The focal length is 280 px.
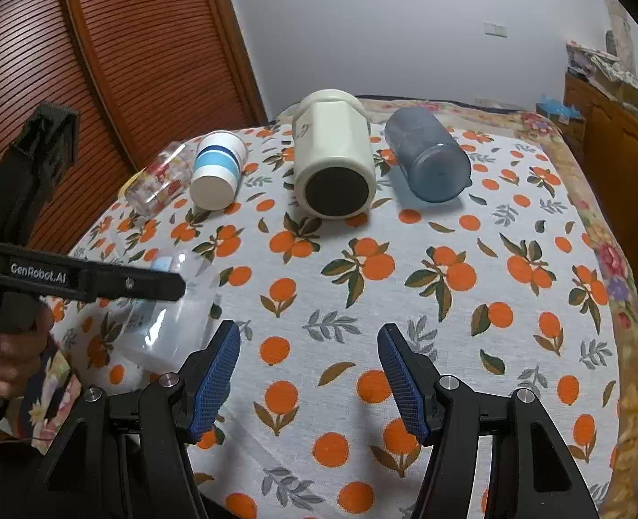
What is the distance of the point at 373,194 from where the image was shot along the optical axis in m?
0.226

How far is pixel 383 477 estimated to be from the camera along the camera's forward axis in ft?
0.366

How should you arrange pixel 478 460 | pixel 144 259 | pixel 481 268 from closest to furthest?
pixel 478 460, pixel 481 268, pixel 144 259

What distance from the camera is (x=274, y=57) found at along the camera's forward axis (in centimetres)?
183.1

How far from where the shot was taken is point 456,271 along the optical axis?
0.191 m

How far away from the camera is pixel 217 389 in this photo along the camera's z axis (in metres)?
0.084

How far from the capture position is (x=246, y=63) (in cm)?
175.7

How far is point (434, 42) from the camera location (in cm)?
137.7

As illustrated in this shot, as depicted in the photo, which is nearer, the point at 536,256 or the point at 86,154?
the point at 536,256

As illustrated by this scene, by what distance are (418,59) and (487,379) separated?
214.7cm

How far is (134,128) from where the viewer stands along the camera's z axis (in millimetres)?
719

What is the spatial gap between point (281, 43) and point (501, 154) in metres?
2.201

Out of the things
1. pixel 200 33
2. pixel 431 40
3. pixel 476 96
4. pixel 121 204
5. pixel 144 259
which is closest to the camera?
pixel 144 259

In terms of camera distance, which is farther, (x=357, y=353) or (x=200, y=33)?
(x=200, y=33)

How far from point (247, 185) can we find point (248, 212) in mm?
58

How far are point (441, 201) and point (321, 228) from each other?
0.116 metres

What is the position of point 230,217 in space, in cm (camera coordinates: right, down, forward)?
(-9.6, -4.6, 28.7)

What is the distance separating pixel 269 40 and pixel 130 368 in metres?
2.430

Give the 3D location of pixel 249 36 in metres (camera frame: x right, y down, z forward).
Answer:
(-0.564, -1.859, 1.716)

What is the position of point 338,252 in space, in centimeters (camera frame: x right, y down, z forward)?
(1.6, -0.6, 22.5)

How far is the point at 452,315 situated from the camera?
169 millimetres

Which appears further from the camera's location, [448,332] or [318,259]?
[318,259]

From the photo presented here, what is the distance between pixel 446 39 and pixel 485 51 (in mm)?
299
